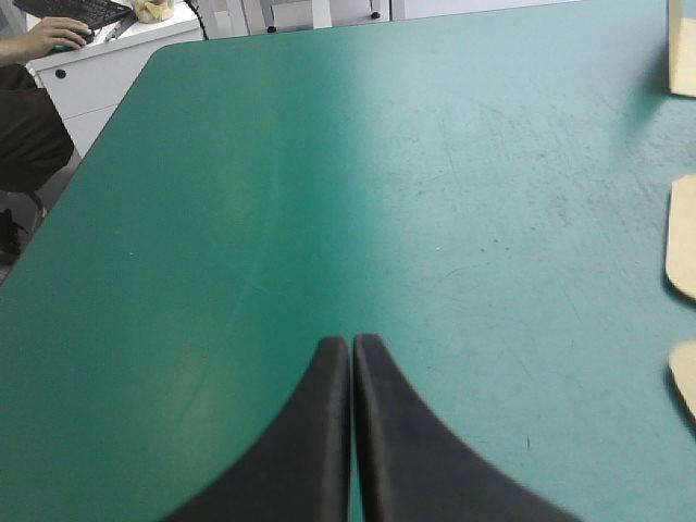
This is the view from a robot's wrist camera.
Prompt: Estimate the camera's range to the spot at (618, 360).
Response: 297mm

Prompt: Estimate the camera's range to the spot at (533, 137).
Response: 459mm

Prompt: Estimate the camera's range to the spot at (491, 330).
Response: 320mm

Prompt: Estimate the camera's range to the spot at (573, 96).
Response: 501mm

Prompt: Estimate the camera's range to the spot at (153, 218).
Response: 431mm

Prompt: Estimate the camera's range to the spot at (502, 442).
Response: 270mm

